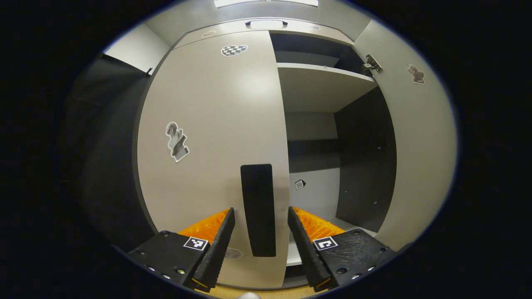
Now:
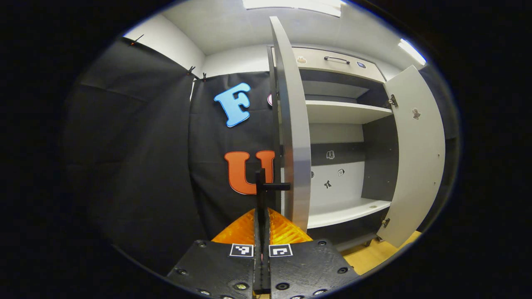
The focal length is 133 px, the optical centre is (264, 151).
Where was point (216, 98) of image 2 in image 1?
hidden
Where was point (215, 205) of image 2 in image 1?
hidden
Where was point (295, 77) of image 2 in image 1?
moved
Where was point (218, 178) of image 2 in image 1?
hidden
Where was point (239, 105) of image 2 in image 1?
hidden
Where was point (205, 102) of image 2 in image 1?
hidden
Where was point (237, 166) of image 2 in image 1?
hidden
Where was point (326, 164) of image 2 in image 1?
hidden
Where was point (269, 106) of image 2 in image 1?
hidden
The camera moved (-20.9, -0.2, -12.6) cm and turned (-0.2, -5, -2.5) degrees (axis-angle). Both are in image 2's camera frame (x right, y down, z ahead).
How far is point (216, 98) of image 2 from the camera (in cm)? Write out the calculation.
In image 1: hidden, so can't triangulate
Depth by eye ≈ 81.6 cm
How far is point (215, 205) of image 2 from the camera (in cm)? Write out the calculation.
In image 1: hidden, so can't triangulate
Depth by eye ≈ 78.8 cm
